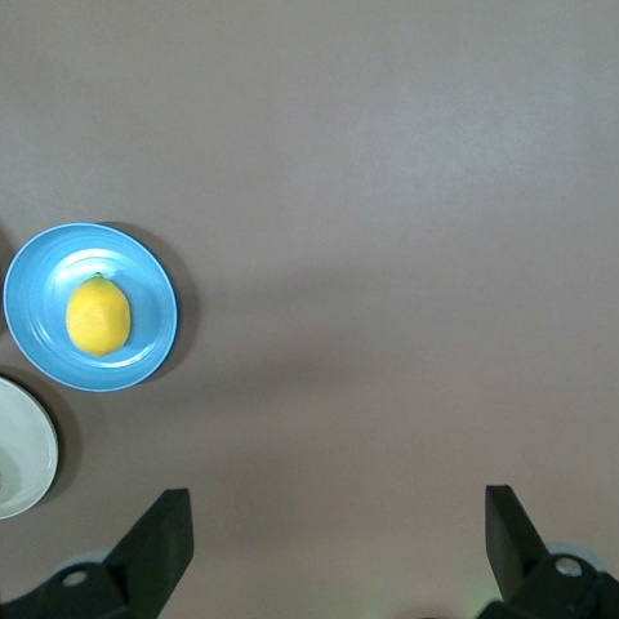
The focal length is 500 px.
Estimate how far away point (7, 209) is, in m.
0.562
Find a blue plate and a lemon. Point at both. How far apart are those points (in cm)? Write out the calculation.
Blue plate: at (65, 254), depth ≈ 56.3 cm
Lemon: at (99, 306), depth ≈ 52.9 cm
Offset in the image plane ≈ 8.3 cm
Depth offset = 56.3 − 52.9 = 3.4 cm
Straight-line distance = √(offset in the image plane² + depth offset²) = √(8.3² + 3.4²) = 9.0 cm
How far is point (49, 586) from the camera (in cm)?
10.1
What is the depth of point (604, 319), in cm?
58.9
